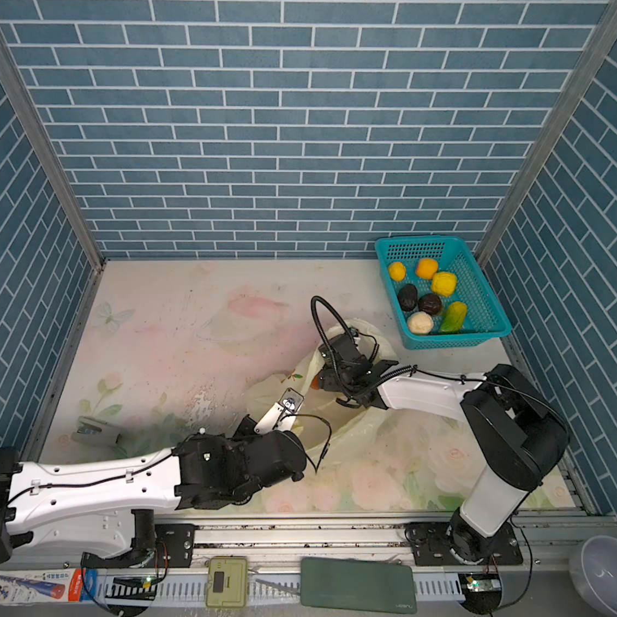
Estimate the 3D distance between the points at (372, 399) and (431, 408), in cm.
11.7
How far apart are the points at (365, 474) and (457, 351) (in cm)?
40.8
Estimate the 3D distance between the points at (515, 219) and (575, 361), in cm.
42.9
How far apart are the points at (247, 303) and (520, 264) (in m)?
0.751
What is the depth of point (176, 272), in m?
1.223
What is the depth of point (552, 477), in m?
0.842
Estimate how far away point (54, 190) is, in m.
1.048
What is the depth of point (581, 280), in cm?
86.7
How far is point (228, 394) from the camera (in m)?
0.955
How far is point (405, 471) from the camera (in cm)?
84.7
